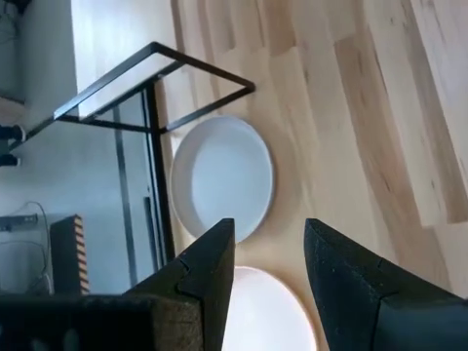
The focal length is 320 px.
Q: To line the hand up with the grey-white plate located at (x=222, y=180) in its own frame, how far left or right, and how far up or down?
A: 4.4 cm left; 10.8 cm down.
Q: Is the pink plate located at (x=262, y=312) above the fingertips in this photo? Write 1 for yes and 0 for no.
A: 0.
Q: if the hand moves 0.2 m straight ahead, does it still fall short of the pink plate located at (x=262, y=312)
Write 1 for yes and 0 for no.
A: 1
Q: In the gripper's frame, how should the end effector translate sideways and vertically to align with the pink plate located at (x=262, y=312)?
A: 1.3 cm right; 25.6 cm down.
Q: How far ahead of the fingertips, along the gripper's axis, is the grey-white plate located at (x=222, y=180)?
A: 34.2 cm.
